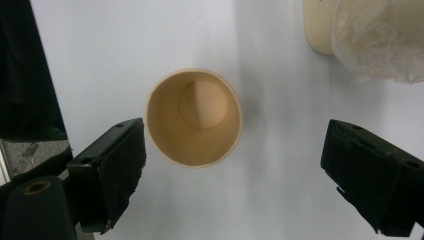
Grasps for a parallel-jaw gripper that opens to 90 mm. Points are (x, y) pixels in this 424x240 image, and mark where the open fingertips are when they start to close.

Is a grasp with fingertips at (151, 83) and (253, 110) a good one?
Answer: Yes

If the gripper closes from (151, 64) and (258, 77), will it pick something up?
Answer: No

